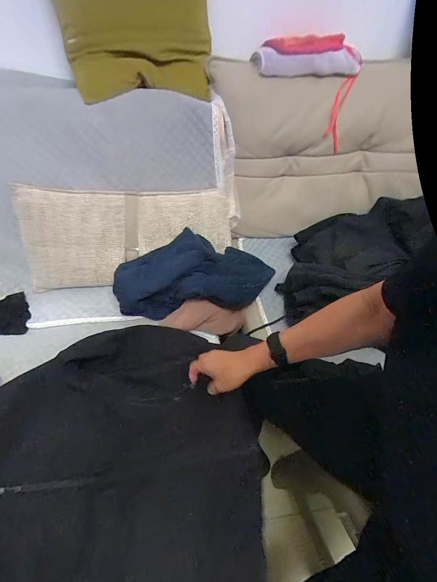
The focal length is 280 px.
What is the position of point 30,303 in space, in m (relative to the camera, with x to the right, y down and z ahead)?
(-0.573, 0.038, 0.861)

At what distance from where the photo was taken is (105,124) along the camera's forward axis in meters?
0.82

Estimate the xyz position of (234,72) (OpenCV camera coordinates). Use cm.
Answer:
(4.9, -67.9, 87.6)

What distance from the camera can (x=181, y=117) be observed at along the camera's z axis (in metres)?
0.85

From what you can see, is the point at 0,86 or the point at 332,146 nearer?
the point at 0,86

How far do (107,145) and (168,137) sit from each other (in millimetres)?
182

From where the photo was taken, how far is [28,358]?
73.9 cm

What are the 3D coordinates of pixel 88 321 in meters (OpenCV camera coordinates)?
(-0.374, 0.087, 0.812)

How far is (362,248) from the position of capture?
2.704 feet

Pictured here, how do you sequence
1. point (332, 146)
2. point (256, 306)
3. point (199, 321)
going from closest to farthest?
point (199, 321), point (256, 306), point (332, 146)

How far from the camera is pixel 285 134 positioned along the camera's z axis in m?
0.94

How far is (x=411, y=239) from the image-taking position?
796 millimetres

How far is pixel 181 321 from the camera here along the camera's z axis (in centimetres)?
75.4

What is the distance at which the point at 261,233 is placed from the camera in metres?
1.07

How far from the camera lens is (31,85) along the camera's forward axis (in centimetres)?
85.3

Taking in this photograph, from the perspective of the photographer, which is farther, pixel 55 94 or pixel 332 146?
pixel 332 146

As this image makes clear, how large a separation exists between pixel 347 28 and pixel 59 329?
128.0cm

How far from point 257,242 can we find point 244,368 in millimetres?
628

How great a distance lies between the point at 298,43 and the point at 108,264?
34.90 inches

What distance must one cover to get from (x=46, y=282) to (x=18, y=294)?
9.3 centimetres

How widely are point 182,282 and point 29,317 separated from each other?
1.512 ft

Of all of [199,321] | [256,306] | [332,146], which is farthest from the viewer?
[332,146]

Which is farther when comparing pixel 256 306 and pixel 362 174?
pixel 362 174
